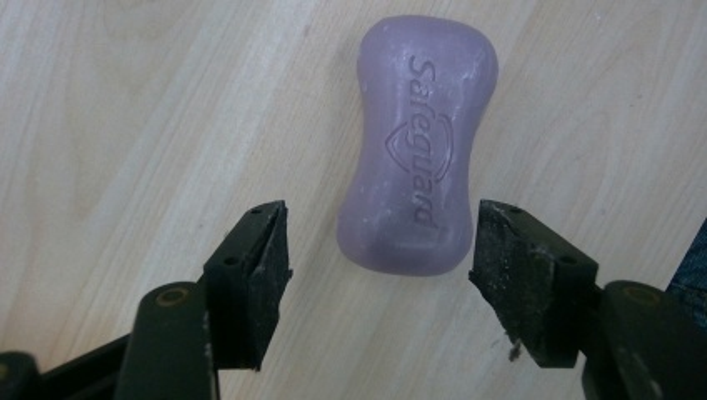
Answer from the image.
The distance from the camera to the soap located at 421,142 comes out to 12.0 cm.
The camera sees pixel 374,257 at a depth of 12.7 cm.
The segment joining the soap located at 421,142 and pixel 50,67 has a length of 15.3 cm.
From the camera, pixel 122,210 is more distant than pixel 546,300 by 8.1 cm.
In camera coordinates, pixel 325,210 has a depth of 15.4 cm.
